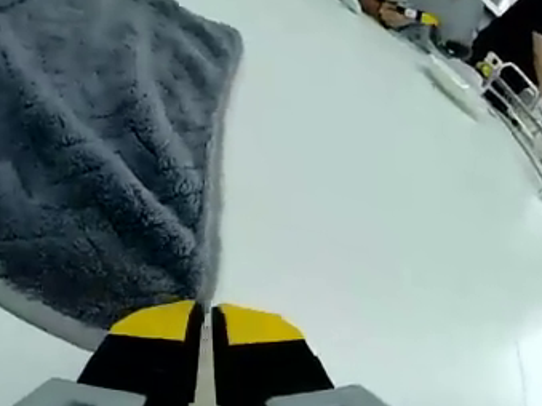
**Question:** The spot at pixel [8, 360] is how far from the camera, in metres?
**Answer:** Somewhere near 0.077 metres.

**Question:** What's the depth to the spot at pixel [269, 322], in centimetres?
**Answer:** It's 9.9 centimetres away.

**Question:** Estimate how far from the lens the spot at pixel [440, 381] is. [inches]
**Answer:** 6.3 inches from the camera.

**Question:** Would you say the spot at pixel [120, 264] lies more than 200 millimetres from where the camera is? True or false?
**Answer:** False.

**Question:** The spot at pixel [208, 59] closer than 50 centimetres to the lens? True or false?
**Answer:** True.

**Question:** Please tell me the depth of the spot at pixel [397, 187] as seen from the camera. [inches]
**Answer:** The depth is 10.3 inches.

